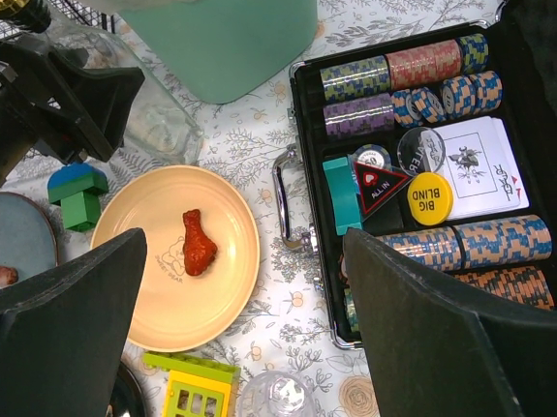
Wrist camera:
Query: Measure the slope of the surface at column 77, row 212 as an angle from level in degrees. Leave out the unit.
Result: 2
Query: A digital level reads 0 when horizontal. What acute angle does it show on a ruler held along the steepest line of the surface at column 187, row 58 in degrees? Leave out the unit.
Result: 89
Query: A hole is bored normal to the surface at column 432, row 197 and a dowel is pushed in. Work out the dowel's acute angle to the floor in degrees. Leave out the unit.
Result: 35
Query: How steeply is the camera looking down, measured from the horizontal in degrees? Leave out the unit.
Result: 75
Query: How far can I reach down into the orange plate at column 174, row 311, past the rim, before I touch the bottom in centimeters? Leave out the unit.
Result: 2.2
